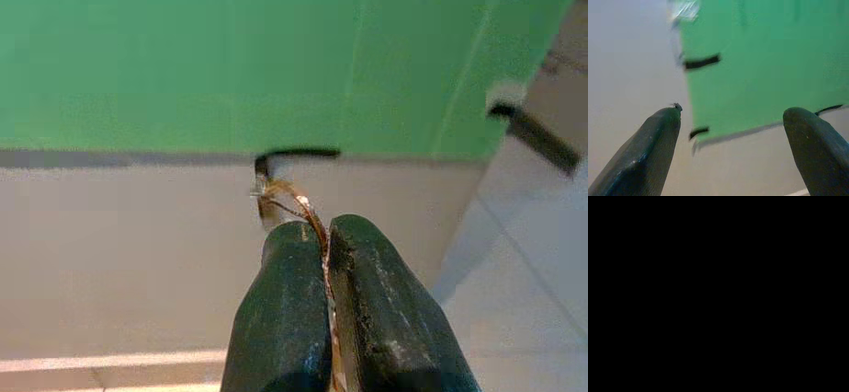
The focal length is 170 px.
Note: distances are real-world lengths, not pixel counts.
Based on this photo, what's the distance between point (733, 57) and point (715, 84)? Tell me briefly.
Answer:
Around 60mm.
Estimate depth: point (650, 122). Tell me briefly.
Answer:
The camera is 75mm from point (650, 122).
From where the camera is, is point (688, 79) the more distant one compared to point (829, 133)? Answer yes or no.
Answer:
yes
